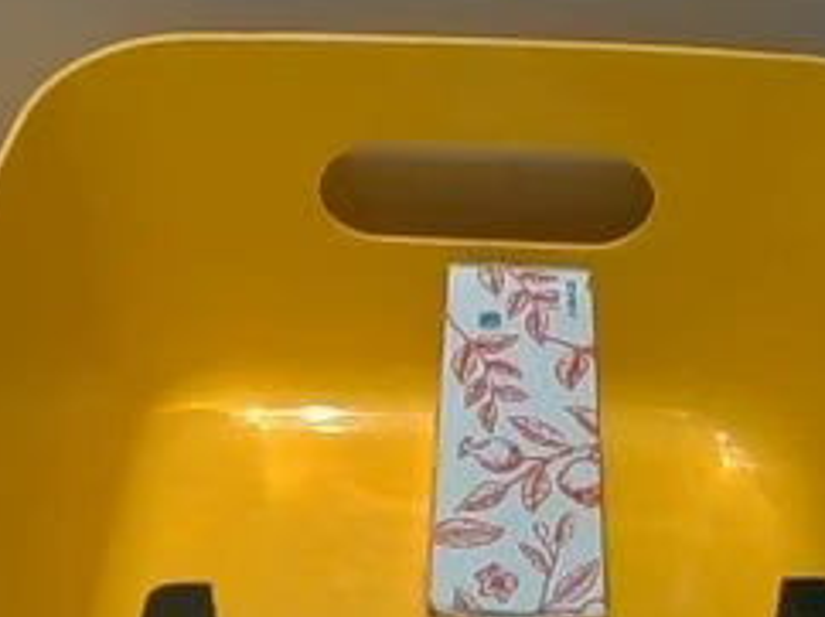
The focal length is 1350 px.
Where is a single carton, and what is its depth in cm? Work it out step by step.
Position in the image: (519, 495)
Opposite edges: (433, 506), (603, 513)
Span in pixels = sqrt((603 - 433)**2 + (513 - 506)**2) = 170 px
Real span ~ 3.6 cm
Distance = focal length * real span / span in pixels = 1350 * 3.6 / 170 = 28.6 cm
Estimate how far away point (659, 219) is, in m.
0.33
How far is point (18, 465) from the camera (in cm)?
28.8
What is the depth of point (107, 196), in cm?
31.7
